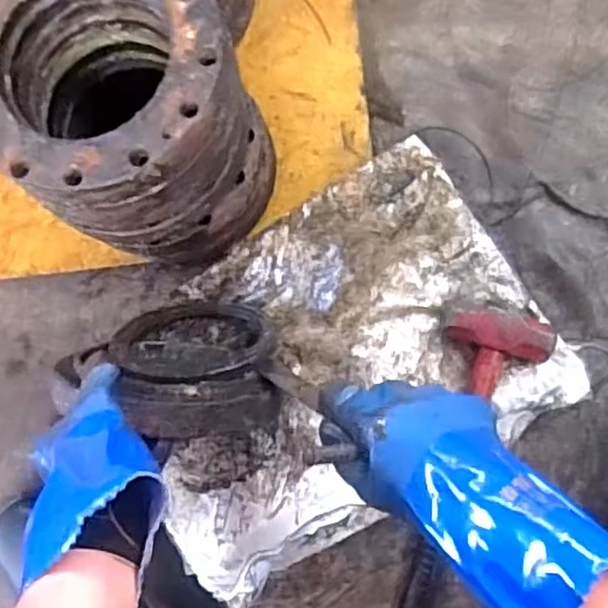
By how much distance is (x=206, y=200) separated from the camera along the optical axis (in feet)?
1.974

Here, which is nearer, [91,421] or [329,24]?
[91,421]

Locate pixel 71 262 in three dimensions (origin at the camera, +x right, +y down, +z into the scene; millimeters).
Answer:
(-250, -44, 761)

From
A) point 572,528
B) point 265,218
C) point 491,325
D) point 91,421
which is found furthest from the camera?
point 265,218

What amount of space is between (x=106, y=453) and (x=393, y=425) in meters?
0.182

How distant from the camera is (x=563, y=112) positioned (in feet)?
2.390

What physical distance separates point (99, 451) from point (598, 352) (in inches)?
19.12

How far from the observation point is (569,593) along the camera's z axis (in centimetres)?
33.2

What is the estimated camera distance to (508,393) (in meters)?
0.683

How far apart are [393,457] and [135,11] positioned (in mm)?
404

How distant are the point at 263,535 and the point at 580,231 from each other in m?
0.442

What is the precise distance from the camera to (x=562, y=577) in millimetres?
335

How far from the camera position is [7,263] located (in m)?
0.769

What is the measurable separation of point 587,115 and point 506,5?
15.3 cm

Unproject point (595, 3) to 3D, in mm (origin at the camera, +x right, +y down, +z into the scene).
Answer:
(319, -329, 751)

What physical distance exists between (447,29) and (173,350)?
456 mm

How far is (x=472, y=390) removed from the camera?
26.52 inches

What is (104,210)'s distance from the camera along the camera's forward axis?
0.530 meters

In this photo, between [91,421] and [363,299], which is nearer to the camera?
[91,421]

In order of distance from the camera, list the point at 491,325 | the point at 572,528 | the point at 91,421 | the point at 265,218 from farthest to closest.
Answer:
the point at 265,218, the point at 491,325, the point at 91,421, the point at 572,528

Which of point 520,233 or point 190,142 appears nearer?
point 190,142

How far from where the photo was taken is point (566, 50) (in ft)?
2.447

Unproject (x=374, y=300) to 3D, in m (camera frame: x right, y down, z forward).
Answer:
(0.073, -0.003, 0.703)
